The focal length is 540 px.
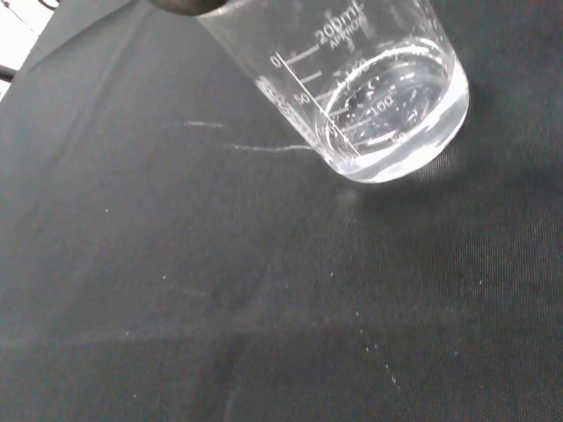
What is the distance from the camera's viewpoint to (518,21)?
0.712 ft

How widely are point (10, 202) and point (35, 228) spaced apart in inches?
2.92

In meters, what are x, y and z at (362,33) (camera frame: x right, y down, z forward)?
(0.025, -0.057, 0.173)

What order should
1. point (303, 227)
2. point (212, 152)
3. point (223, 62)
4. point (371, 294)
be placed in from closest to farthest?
1. point (371, 294)
2. point (303, 227)
3. point (212, 152)
4. point (223, 62)

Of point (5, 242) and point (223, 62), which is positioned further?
point (5, 242)

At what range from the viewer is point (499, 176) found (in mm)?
184

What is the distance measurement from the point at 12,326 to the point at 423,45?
285mm

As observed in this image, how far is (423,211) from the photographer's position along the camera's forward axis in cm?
19.4

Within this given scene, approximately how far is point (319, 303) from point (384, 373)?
0.126 feet

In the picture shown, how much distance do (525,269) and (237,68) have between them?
0.740 ft

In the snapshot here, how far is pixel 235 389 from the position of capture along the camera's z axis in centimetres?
20.1

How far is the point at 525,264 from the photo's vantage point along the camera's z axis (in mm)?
163

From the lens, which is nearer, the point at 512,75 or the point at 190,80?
the point at 512,75

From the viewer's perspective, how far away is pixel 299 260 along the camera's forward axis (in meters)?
0.217

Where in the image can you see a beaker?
(370, 84)

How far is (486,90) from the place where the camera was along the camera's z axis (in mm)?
207

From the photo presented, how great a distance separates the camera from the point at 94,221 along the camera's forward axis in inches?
13.26

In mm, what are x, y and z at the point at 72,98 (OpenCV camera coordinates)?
(-187, -101, 480)
